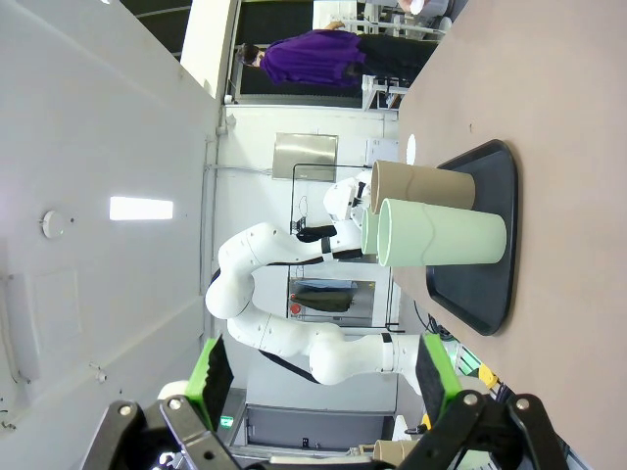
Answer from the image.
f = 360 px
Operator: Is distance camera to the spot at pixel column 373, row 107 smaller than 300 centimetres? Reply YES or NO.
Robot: NO.
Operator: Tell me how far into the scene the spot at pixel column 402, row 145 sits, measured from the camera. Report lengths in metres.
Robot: 1.045 metres.
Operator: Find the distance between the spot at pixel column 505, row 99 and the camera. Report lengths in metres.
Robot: 0.405 metres.
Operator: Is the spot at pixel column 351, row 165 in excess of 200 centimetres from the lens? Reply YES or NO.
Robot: YES.
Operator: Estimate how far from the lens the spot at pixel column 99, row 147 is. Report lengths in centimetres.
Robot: 208.7 centimetres.
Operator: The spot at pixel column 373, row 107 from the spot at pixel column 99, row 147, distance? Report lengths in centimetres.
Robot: 302.2 centimetres.
